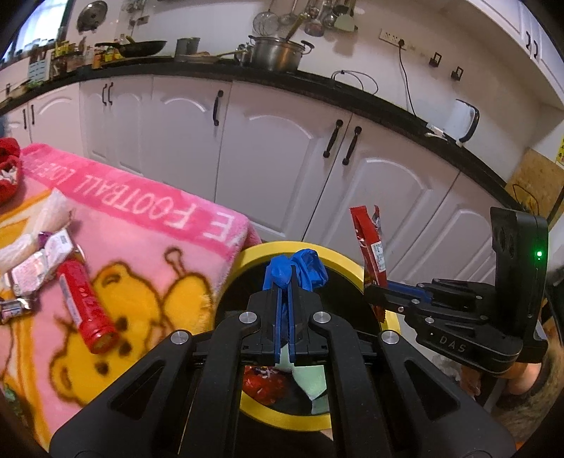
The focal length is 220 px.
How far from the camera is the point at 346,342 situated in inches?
2.53

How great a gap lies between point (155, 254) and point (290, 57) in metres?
0.941

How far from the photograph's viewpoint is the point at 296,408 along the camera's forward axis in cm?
31.4

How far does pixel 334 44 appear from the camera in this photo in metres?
0.798

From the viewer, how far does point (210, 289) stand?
0.198 metres

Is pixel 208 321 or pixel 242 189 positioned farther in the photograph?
pixel 242 189

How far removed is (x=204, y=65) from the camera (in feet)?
1.787

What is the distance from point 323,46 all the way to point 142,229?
1.156 meters

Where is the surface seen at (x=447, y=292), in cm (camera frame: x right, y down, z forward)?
(14.9, 6.2, 14.6)

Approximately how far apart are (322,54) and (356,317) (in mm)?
1155

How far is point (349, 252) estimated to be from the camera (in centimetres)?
81.3

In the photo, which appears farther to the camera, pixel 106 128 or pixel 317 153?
pixel 106 128

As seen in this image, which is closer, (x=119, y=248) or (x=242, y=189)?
(x=119, y=248)

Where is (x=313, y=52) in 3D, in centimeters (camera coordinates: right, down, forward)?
(16.1, -88.6, 85.3)

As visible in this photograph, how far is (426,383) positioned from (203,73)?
0.827 m

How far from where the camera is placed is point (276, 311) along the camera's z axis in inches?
3.41

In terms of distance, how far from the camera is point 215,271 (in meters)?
0.214
